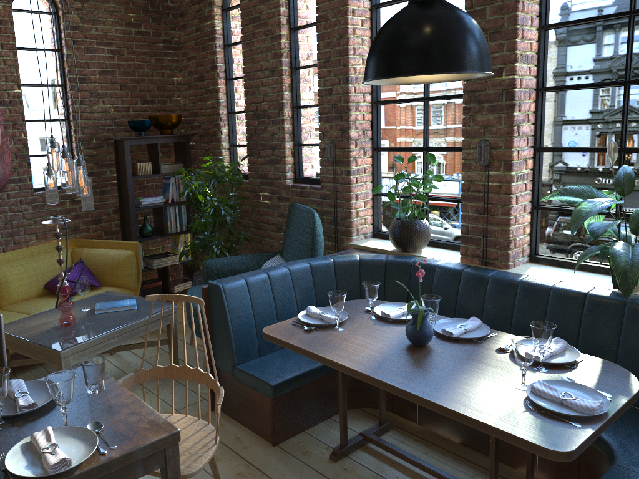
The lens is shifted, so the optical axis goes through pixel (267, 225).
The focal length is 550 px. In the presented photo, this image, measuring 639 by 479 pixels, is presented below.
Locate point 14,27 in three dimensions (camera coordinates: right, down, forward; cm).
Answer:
(-219, -171, 475)

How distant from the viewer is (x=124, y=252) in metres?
4.78

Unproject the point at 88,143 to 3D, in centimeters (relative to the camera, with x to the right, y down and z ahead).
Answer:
(-167, -76, 513)

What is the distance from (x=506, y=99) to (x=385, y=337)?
149 cm

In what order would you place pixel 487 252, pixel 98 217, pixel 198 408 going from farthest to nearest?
pixel 98 217
pixel 487 252
pixel 198 408

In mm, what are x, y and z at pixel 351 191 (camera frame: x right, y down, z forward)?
(617, -248, 4059)

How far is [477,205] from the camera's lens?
10.8 feet

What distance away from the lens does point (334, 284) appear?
359cm

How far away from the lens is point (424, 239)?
3.66 m

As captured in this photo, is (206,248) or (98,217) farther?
(98,217)

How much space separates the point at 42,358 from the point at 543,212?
3.09 meters

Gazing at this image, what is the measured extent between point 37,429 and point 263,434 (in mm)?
1471

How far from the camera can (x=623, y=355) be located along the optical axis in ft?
8.40

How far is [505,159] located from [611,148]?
523 millimetres

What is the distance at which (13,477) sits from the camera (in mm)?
1601

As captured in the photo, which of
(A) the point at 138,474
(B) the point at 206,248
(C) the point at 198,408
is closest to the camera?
(A) the point at 138,474

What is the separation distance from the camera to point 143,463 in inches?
69.1

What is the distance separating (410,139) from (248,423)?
2.22 metres

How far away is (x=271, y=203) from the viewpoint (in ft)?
15.7

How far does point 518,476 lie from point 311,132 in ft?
9.27

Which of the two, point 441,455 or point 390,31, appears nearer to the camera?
point 390,31

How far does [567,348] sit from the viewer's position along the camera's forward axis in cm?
243

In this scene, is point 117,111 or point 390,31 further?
point 117,111
